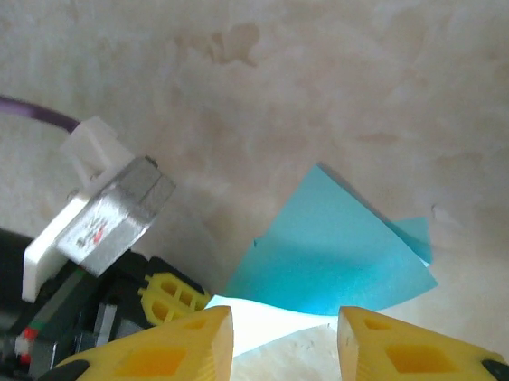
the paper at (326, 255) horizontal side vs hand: Right
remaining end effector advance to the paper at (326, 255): 8.6 cm
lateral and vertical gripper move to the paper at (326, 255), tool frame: Right 2.2 cm, down 4.1 cm
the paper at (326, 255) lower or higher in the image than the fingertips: Higher
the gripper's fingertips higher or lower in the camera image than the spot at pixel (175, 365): Higher
